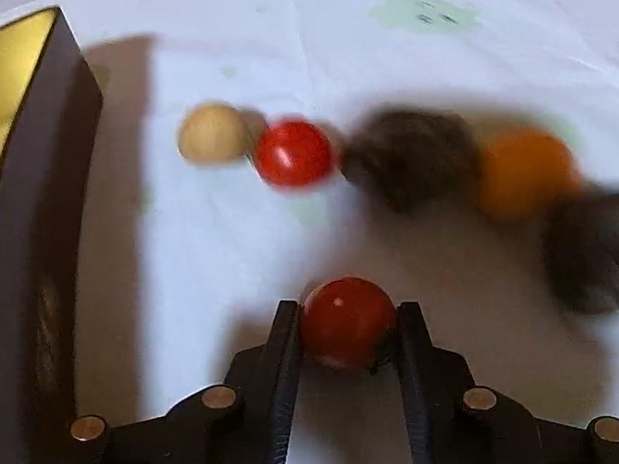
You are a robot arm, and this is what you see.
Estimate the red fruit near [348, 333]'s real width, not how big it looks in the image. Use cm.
Width-wise, the red fruit near [348, 333] comes in at 2.3 centimetres.

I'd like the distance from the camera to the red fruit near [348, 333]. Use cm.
The distance from the camera to the red fruit near [348, 333] is 10.5 centimetres.

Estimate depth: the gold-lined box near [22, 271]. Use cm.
From where the picture was taken, the gold-lined box near [22, 271] is about 10.2 centimetres away.

